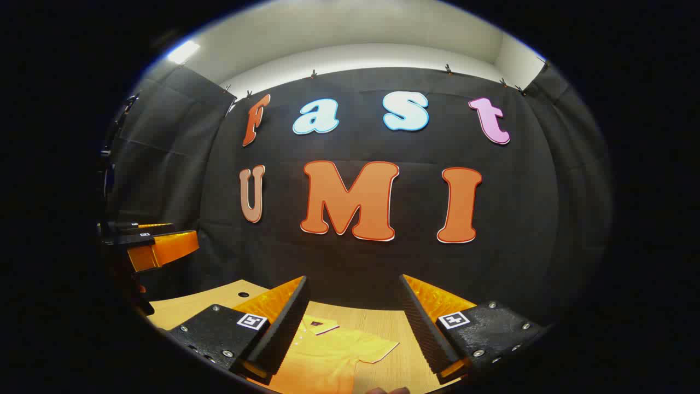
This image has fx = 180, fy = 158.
**Question:** Check: the worktop seen at x=377, y=323 nearer than 300mm to camera?
**Answer:** No

**Question:** Check: the spot at pixel x=361, y=214 nearer than 200mm to camera?
**Answer:** No

**Question:** Check: the spot at pixel x=432, y=249 nearer than 200mm to camera?
**Answer:** No

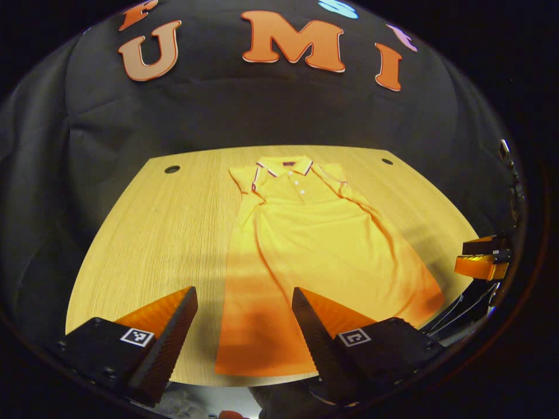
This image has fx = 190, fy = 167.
**Question:** Check: the collar seen at x=286, y=167 nearer than 1000mm to camera?
**Answer:** Yes

**Question:** Check: the black cloth wall seen at x=232, y=110 nearer than 1300mm to camera?
**Answer:** Yes

**Question:** Check: the yellow polo shirt seen at x=314, y=232 nearer than 200mm to camera?
**Answer:** No

